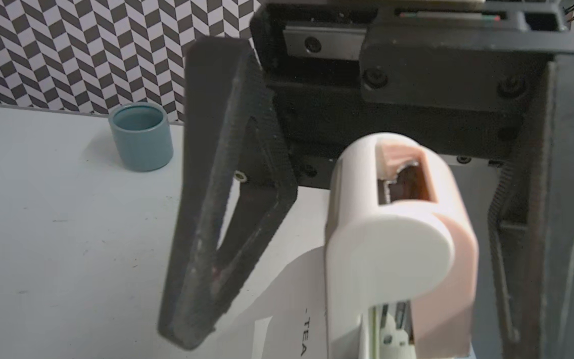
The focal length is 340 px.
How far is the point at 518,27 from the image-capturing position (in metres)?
0.084

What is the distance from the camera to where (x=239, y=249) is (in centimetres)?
11.5

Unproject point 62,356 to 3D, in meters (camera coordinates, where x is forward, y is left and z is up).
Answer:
(0.394, 0.223, -0.169)

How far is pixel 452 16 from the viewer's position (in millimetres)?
94

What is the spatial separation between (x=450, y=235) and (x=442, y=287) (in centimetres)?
1.5

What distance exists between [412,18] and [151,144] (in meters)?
0.520

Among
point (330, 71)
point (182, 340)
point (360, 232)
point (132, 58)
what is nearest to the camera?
point (360, 232)

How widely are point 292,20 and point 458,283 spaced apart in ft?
0.310

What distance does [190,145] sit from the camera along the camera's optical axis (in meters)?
0.100

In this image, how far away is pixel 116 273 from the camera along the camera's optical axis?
0.457 metres

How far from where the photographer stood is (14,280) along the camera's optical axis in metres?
0.451

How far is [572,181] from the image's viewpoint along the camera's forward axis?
0.217ft

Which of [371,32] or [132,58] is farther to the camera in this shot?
[132,58]

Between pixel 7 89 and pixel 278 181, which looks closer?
pixel 278 181

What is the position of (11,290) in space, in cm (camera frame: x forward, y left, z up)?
(44.3, 29.9, -11.6)

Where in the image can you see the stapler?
(391, 254)

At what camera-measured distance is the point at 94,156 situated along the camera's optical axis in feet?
1.969

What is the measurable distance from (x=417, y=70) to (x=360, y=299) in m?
0.061
